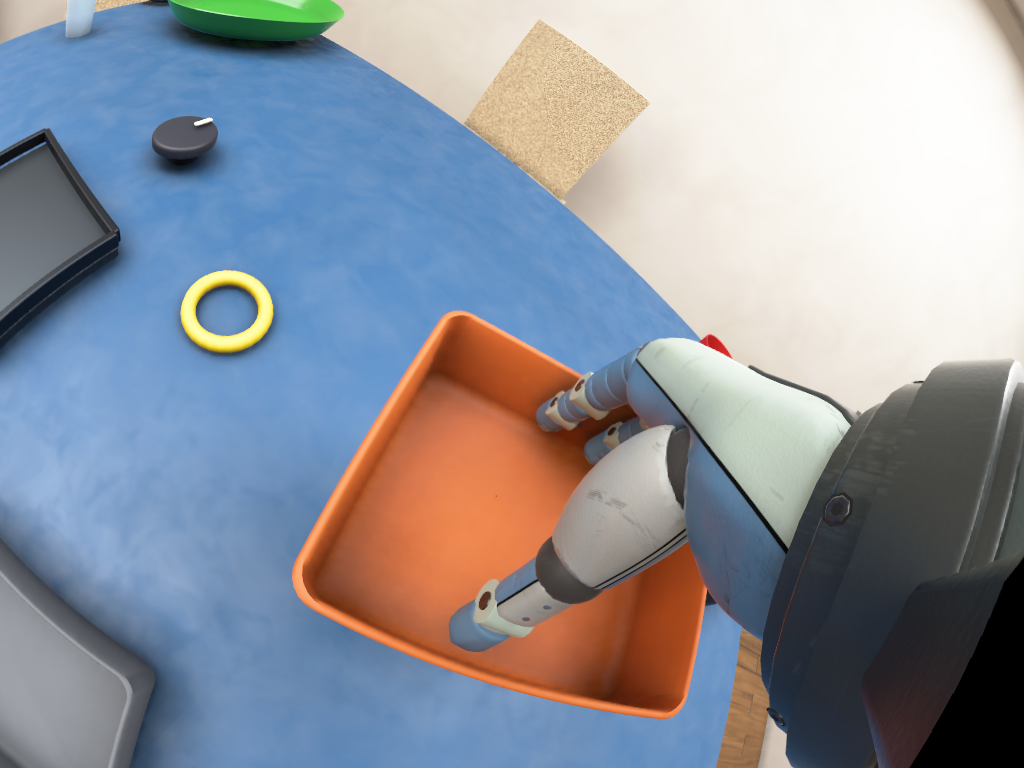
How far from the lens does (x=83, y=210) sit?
18.4cm

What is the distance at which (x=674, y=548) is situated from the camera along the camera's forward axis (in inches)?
2.93

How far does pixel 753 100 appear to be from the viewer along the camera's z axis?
1.065 metres

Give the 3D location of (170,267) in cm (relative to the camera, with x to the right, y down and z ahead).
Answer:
(-26.8, -9.1, 23.5)

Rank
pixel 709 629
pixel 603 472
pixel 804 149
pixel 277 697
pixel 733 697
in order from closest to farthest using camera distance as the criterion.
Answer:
1. pixel 603 472
2. pixel 277 697
3. pixel 709 629
4. pixel 804 149
5. pixel 733 697

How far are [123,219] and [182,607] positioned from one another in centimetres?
31.0

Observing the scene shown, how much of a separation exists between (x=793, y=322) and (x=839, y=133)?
85.9 centimetres

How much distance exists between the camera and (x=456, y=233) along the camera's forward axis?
45.3 cm

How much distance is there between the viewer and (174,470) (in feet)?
0.614

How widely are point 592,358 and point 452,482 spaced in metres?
0.340

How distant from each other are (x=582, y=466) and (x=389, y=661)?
0.564 ft

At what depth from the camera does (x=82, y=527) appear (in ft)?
0.436

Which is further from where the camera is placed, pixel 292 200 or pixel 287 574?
pixel 292 200

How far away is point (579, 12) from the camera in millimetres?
1077

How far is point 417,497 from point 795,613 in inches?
5.86

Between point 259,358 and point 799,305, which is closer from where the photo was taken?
point 259,358

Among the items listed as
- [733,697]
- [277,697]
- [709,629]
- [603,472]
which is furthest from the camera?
[733,697]

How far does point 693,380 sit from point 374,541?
0.129 meters

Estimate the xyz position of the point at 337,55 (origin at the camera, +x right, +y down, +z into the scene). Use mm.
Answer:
(-324, -610, 544)

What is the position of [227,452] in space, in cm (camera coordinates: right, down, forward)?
(-17.9, 4.3, 21.4)

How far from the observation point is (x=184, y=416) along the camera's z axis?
205 millimetres

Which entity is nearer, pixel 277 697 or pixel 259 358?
pixel 277 697

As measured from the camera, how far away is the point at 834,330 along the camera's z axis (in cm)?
145.9
